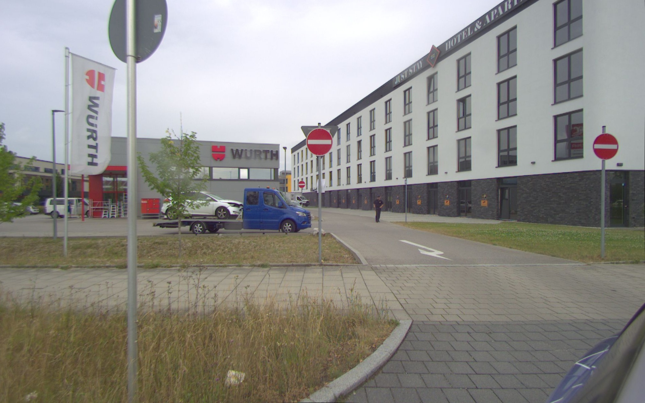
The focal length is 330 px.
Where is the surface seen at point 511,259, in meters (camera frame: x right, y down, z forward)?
(4.18, 1.29, 7.22)

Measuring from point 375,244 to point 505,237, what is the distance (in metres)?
4.99

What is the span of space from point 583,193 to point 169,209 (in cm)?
2047

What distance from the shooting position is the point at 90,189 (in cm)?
3104

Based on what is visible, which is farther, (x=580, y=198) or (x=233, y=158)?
(x=233, y=158)

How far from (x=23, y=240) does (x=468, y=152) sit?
28353 millimetres

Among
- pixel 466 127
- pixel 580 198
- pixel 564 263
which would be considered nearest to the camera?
pixel 564 263

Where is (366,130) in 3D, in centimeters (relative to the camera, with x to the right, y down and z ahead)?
(633, -848, 4389)

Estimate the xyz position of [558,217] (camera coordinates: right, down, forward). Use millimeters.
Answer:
(13791, 1091, 19165)

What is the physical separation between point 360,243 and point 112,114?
1017cm

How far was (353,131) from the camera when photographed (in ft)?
158

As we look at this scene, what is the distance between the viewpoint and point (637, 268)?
20.6 ft

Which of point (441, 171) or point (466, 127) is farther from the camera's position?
point (441, 171)

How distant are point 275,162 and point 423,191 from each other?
14.3 meters

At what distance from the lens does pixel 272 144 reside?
31.5 m

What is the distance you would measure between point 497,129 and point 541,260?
62.3 ft

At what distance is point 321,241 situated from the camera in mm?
11208

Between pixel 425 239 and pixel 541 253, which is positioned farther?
pixel 425 239

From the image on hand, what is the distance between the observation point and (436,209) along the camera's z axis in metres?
30.3

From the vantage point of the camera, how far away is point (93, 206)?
3064cm

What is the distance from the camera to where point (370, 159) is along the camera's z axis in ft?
140

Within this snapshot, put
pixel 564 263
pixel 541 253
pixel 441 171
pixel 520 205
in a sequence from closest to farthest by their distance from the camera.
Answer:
1. pixel 564 263
2. pixel 541 253
3. pixel 520 205
4. pixel 441 171

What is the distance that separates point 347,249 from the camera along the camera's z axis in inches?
354
